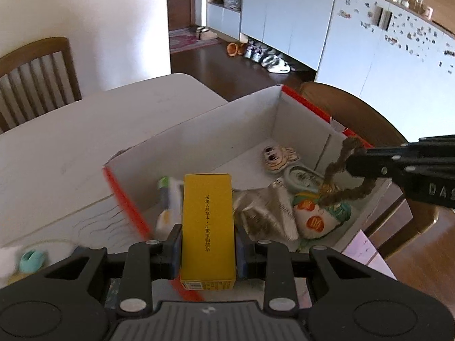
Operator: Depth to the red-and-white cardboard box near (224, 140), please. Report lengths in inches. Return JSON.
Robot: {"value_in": 13.7}
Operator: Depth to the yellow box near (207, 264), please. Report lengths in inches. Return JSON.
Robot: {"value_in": 4.9}
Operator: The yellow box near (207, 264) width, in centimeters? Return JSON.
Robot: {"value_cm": 2.8}
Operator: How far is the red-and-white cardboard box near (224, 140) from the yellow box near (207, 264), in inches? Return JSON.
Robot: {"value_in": 9.6}
